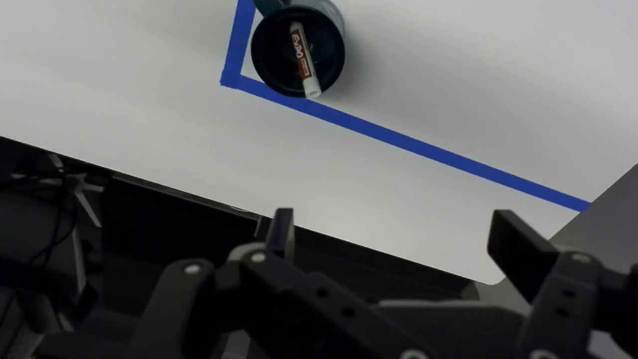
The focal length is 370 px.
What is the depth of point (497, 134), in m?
0.54
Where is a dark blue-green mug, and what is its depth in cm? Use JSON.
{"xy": [277, 52], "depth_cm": 44.3}
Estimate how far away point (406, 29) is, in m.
0.46
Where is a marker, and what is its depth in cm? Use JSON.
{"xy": [302, 56], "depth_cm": 41.5}
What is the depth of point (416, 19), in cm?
45.3
